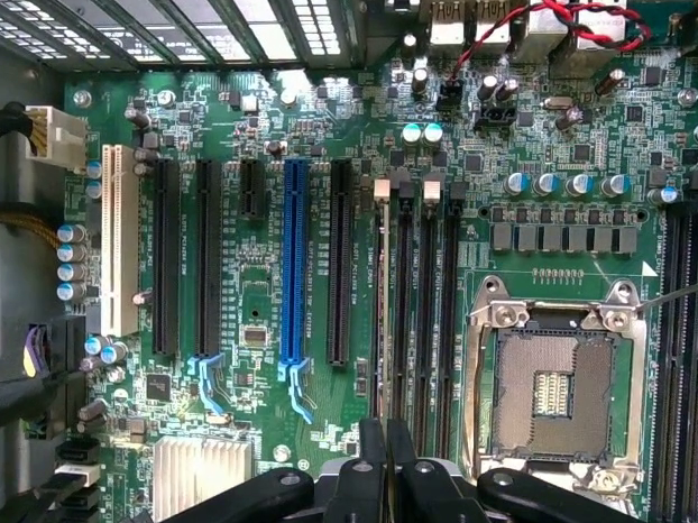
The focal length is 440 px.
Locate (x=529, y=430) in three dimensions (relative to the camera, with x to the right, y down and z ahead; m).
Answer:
(0.080, 0.075, 0.194)

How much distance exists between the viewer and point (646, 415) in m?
0.190

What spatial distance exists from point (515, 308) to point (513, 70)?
104 millimetres

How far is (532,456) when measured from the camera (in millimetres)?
193

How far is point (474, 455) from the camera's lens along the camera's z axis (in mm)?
195

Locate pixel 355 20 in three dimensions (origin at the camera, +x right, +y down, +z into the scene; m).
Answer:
(0.002, -0.089, 0.164)

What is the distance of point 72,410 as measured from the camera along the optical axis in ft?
0.670

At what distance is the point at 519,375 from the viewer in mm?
194

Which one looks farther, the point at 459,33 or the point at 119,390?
the point at 119,390

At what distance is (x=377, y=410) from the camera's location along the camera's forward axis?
201 millimetres

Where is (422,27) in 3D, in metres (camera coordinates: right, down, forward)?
(0.032, -0.101, 0.191)

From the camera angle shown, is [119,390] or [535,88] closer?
[535,88]

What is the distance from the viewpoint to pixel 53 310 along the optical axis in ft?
0.693

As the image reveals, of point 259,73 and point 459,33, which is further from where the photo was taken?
point 259,73

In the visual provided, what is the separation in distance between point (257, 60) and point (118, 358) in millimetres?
152

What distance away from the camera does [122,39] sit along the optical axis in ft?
0.595

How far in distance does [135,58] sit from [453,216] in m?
0.158

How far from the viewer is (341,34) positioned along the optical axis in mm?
169

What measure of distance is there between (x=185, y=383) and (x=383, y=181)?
133 millimetres

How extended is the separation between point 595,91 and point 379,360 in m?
0.150

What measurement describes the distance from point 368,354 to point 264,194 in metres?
0.087
